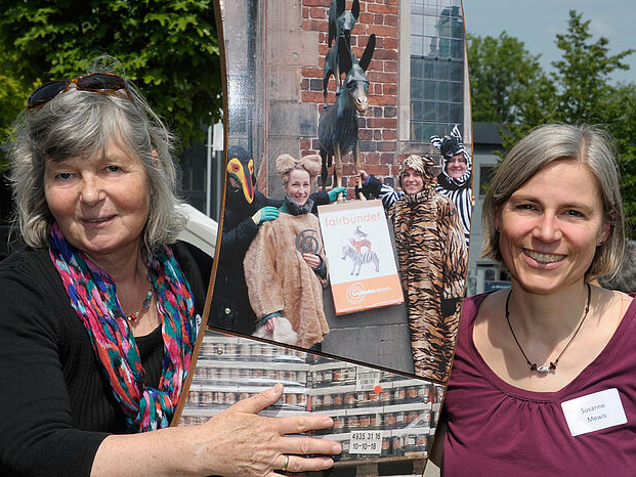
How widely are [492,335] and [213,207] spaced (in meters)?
22.7

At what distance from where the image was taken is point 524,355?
6.55ft

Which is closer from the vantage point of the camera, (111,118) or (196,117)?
(111,118)

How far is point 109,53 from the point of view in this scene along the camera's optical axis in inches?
251

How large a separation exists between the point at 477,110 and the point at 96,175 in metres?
51.9

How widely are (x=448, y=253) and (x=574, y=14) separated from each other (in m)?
18.7

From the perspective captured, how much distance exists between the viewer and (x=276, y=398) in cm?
171

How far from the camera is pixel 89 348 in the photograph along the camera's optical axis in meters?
1.71

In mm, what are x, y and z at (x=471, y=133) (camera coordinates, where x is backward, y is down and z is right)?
(-2085, -283, 414)

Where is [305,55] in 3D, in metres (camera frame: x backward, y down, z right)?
(-1.80, -0.42, -0.03)

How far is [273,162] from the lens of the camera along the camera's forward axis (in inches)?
68.9

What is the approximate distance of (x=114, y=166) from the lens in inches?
72.4

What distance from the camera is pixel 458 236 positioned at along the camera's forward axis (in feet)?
6.70

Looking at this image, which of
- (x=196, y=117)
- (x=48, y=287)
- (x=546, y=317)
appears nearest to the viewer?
(x=48, y=287)

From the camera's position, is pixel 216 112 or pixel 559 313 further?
pixel 216 112

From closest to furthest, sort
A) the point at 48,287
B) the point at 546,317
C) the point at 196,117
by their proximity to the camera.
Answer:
the point at 48,287
the point at 546,317
the point at 196,117

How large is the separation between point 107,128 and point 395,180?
2.32 ft

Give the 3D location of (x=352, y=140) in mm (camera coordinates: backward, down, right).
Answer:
(-1886, -237, 85)

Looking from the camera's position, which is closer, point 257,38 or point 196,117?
point 257,38

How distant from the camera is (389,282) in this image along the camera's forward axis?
1923 mm

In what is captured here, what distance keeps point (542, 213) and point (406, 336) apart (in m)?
0.46

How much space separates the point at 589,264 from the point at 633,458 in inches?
19.0

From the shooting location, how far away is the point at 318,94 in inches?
71.9
